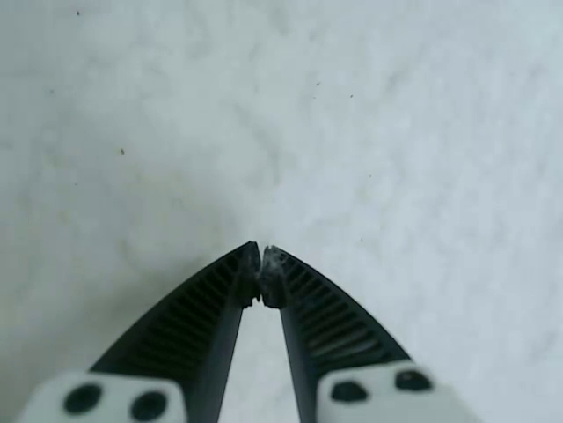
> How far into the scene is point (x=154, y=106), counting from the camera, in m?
It's roughly 0.16m from the lens.
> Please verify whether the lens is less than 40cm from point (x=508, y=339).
Yes.
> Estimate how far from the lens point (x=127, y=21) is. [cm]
The depth is 16cm.
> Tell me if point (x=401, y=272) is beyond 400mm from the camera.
No.
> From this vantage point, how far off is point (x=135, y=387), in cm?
I'd estimate 8cm.
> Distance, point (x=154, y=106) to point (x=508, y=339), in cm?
19cm
